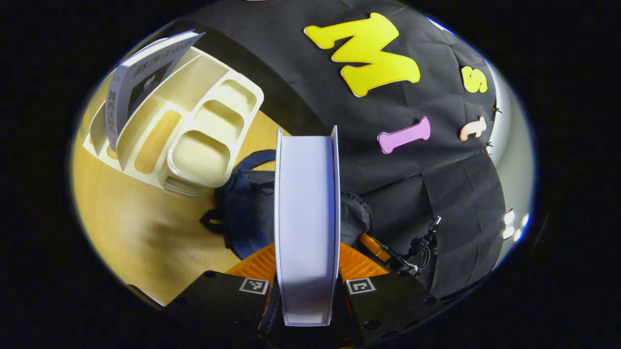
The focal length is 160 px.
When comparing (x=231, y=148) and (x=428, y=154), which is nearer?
(x=231, y=148)

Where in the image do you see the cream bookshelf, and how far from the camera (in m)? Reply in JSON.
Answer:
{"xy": [194, 126], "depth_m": 0.160}

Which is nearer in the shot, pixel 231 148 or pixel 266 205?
pixel 231 148

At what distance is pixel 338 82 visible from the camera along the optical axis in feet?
1.331

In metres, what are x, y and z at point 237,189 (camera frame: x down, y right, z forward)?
(0.035, -0.172, 0.339)

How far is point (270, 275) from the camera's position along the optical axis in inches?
3.03

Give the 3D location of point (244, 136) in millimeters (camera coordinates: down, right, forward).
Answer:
(-81, -116, 247)

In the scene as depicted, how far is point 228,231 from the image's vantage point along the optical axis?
29.5 centimetres

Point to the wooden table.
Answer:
[131,228]

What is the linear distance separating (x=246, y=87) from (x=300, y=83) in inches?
9.76

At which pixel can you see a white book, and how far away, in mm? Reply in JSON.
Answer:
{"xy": [306, 218], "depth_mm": 93}

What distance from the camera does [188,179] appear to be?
6.45 inches

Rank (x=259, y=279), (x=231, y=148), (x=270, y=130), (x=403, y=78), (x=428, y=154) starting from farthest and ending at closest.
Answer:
(x=428, y=154) > (x=270, y=130) > (x=403, y=78) > (x=231, y=148) > (x=259, y=279)

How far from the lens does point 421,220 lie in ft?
2.669

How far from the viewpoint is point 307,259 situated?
0.284ft

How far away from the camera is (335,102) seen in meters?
0.491

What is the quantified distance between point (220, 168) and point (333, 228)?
20.5cm

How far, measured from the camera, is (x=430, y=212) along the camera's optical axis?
2.593 ft

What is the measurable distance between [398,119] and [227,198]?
0.687 m

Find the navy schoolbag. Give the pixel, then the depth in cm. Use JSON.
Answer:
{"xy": [242, 208], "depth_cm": 34.2}

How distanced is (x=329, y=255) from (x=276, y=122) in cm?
61.1
